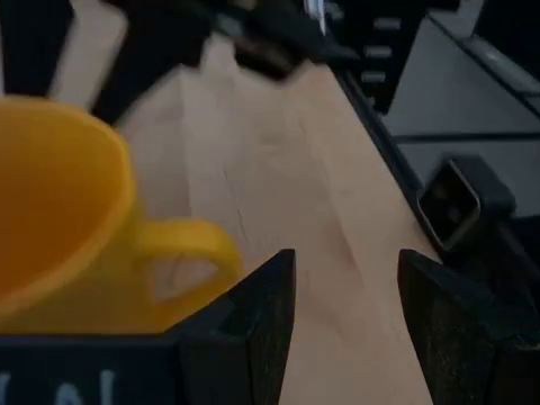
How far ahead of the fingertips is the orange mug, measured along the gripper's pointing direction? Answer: Around 2.3 cm
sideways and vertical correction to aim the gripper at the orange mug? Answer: Left: 11.2 cm, then up: 3.0 cm
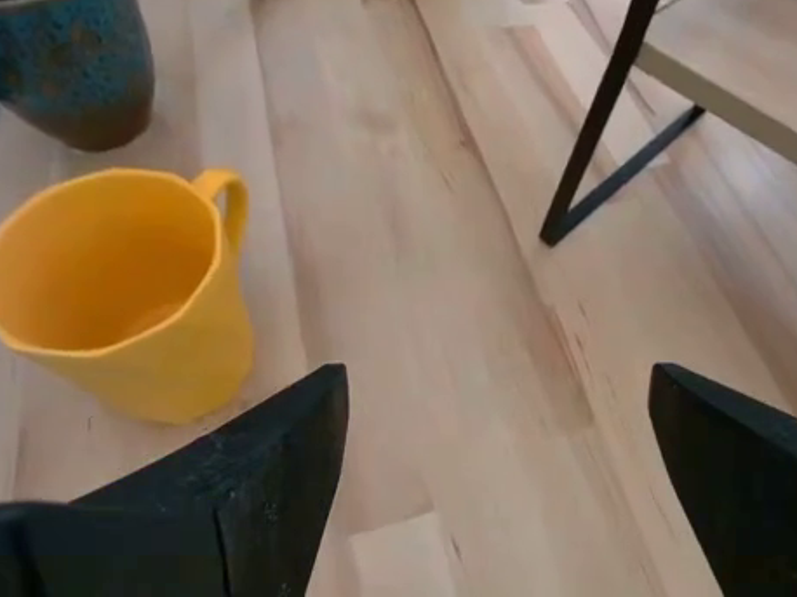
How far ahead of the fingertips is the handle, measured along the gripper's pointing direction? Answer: Around 16.8 cm
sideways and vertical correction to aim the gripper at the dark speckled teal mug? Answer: Left: 22.0 cm, then up: 7.9 cm
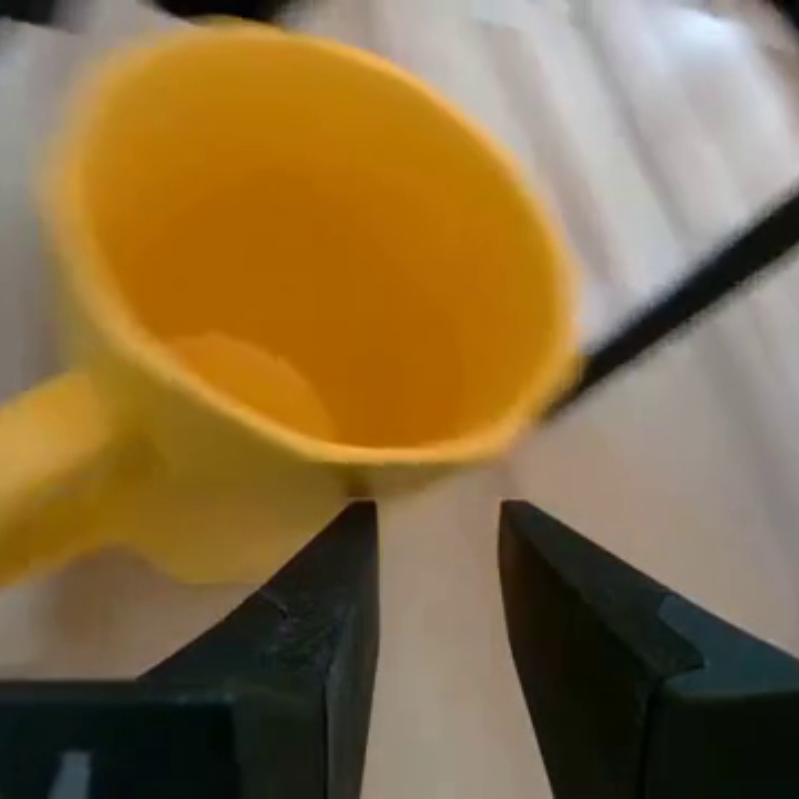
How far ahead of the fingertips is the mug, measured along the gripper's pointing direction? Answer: Around 6.9 cm
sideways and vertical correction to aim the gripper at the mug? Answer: Left: 2.4 cm, then up: 2.6 cm
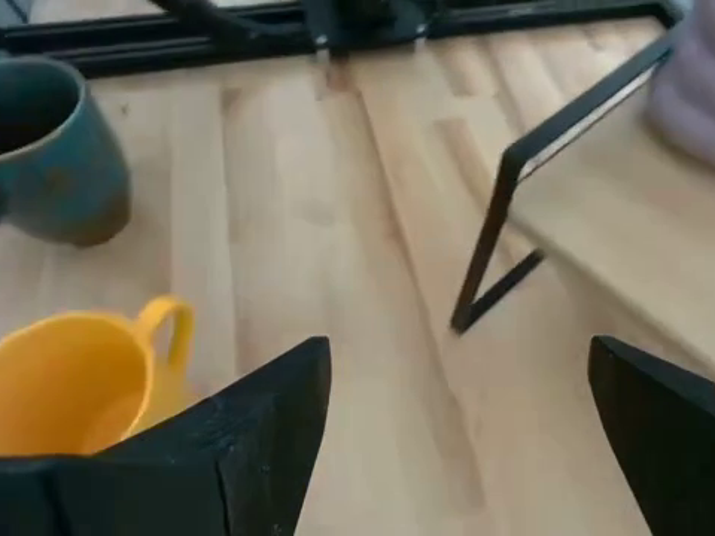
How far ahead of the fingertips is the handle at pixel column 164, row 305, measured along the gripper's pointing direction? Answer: Around 15.0 cm
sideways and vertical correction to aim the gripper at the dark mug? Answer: Left: 24.8 cm, then up: 1.0 cm
